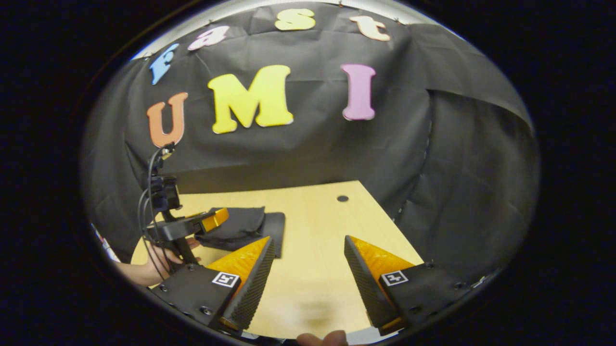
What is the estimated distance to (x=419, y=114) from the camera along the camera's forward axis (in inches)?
23.72

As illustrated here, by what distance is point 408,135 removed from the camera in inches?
25.97

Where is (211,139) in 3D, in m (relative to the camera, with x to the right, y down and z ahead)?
(-0.437, -0.189, 0.576)

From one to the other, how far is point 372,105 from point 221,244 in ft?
2.78

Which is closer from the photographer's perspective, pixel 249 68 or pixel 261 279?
pixel 261 279

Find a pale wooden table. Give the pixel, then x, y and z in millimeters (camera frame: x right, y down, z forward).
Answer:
[317, 268], at (21, 277, 343)

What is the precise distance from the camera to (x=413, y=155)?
709 mm

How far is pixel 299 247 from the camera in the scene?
0.42 meters

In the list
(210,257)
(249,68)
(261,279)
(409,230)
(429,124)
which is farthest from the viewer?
(409,230)

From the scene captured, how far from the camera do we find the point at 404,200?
87.8cm

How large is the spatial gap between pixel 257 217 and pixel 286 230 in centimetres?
12.7

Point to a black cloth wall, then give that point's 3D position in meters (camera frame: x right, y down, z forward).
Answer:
(298,149), at (-0.045, -0.131, 0.639)

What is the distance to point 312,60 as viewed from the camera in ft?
1.50

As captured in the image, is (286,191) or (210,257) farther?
(286,191)

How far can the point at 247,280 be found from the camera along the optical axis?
71 millimetres

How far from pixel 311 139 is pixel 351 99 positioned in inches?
10.46

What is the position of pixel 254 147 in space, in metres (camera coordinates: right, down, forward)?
(-0.227, -0.140, 0.609)

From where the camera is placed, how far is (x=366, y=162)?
72.7 cm

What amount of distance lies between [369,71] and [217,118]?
2.309ft
